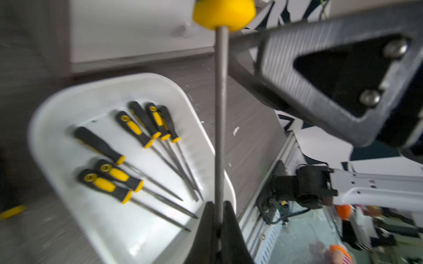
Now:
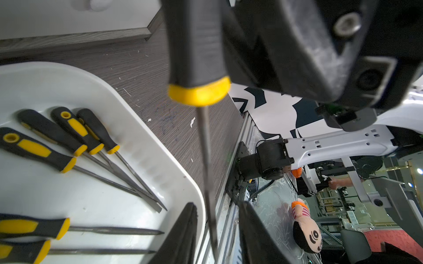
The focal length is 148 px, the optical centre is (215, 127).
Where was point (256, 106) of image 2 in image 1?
[303, 127]
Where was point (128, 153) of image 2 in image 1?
[184, 145]
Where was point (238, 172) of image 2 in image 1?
[272, 190]
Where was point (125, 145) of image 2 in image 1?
[184, 138]
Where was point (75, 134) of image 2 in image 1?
[155, 123]
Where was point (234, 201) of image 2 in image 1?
[263, 217]
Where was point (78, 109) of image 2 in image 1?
[160, 105]
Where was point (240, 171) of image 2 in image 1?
[273, 188]
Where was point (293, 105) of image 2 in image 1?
hidden
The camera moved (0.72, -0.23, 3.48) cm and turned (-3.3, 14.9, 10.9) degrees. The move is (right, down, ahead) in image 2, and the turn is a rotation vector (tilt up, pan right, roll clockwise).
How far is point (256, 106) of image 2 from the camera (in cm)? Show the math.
In image 1: (303, 127)
Lens distortion: small
With the camera's turn undone = (303, 127) rotated by (3.3, -14.9, -10.9) degrees = (255, 107)
Shift in x = 255 - 256 = -1 px, too small to triangulate
Depth by eye: about 67.4 cm
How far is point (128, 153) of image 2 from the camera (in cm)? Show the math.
In image 1: (184, 145)
Lens distortion: small
With the camera's turn undone = (184, 145) rotated by (3.3, -14.9, -10.9) degrees = (145, 148)
Shift in x = 145 - 128 = 17 px
Pixels from centre = 145 - 215 = -70 px
Depth = (focal length * move right - pixels from centre * move ahead) / shift = (148 * 0.72 - (-70) * 3.48) / 17 = (106.56 - (-243.6)) / 17 = 350.16 / 17 = 20.6 cm
